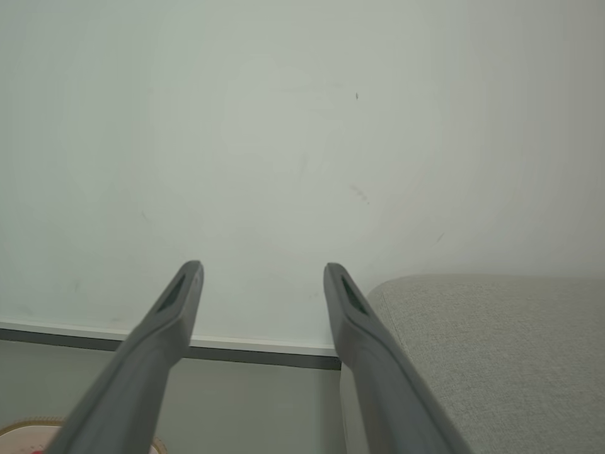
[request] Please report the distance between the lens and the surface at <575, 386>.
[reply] ~271 millimetres
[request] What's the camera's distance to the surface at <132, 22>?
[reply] ~490 millimetres
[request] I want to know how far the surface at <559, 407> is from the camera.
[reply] ~256 millimetres
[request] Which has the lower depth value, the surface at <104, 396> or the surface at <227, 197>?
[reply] the surface at <104, 396>
